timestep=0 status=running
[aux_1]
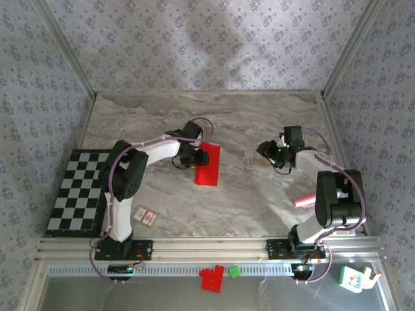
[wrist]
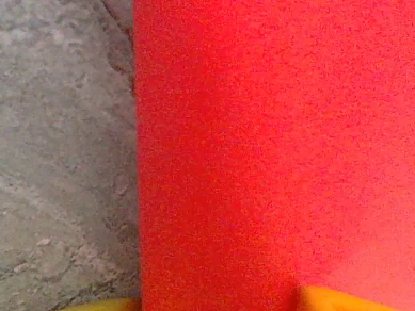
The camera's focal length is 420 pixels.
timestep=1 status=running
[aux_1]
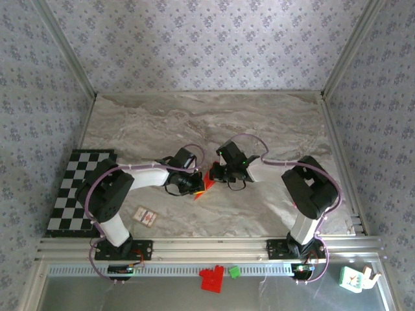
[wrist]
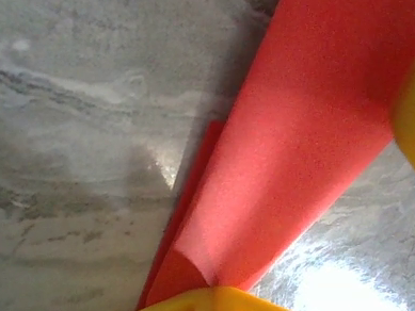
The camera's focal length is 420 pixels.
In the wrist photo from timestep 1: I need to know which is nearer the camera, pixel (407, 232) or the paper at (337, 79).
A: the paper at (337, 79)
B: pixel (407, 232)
A
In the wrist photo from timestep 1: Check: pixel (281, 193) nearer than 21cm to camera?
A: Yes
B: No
A
